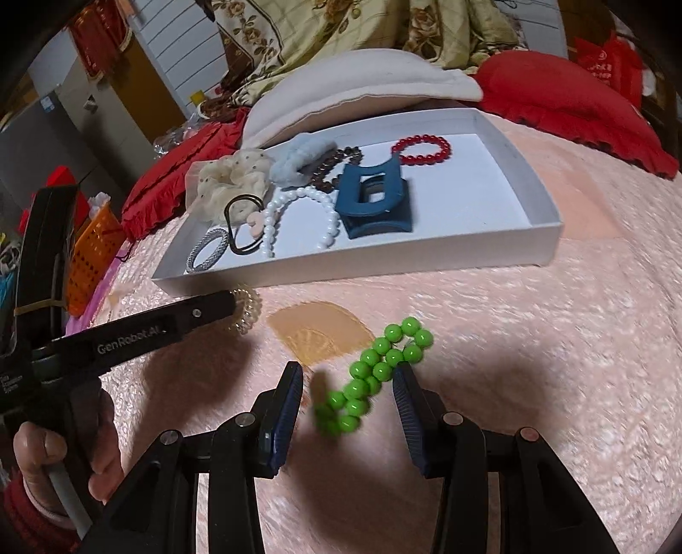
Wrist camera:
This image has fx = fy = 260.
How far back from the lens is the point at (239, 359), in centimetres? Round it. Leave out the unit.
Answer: 16
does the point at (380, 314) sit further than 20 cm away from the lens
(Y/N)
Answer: N
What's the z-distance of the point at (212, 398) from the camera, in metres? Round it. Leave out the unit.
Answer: 0.15
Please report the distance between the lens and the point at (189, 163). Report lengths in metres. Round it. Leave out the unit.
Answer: 0.33
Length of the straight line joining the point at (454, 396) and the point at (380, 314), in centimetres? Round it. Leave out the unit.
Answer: 6
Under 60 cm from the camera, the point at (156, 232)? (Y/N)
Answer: Y
